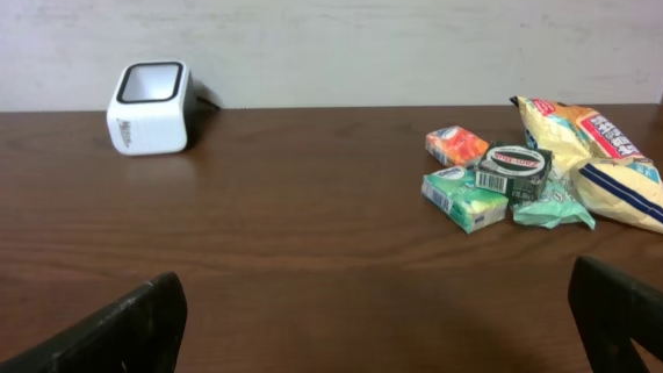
The gap between the jaw tips and the green pack seen at (473, 205) is about 11.0 in.
The gap between the jaw tips and the yellow chip bag seen at (620, 187) is about 13.3 in.
